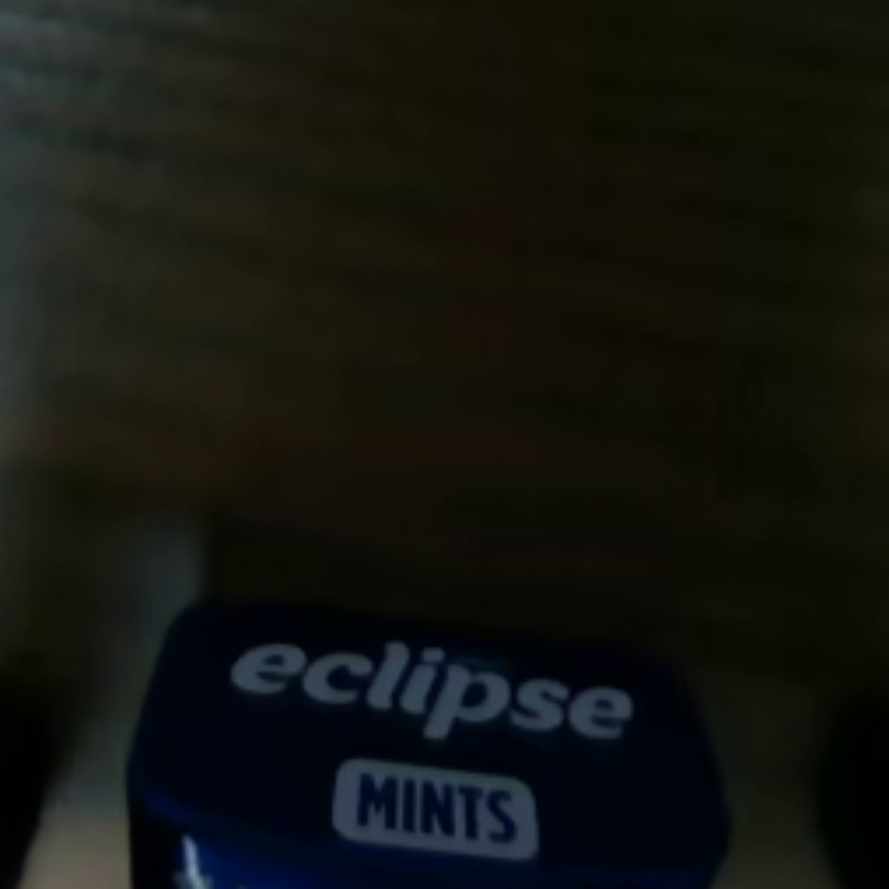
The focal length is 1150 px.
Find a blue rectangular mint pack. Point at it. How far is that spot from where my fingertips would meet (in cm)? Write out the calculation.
Where the fingertips would meet: at (445, 696), depth ≈ 9.9 cm
Blue rectangular mint pack: at (428, 792), depth ≈ 7.2 cm
Forward = object depth − fingertip depth = 7.2 − 9.9 = -2.7 cm
Right of the fingertips ≈ -0.1 cm
Down from the fingertips ≈ -0.2 cm
Total distance = √(forward² + right² + down²) = √((-2.7)² + (-0.1)² + (-0.2)²) = 2.7 cm
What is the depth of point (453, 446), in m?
0.082
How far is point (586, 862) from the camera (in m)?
0.070
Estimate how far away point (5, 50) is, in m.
0.070
